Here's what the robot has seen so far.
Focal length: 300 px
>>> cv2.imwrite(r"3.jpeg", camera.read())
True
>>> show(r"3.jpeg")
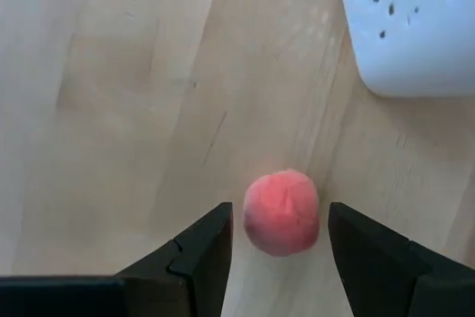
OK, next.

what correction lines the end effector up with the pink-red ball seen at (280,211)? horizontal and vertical 0.2 cm left / 0.3 cm up
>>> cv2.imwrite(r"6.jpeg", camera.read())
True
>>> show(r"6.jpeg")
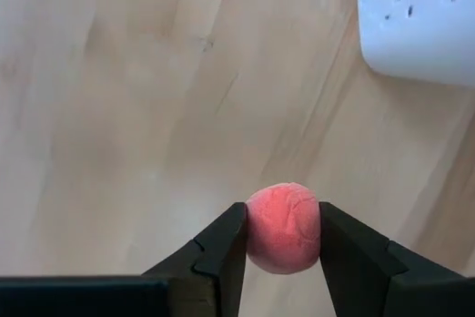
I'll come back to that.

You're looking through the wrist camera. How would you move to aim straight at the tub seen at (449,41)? 3.9 cm right / 6.0 cm up
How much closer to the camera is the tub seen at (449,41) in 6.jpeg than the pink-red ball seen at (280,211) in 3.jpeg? 3.1 cm
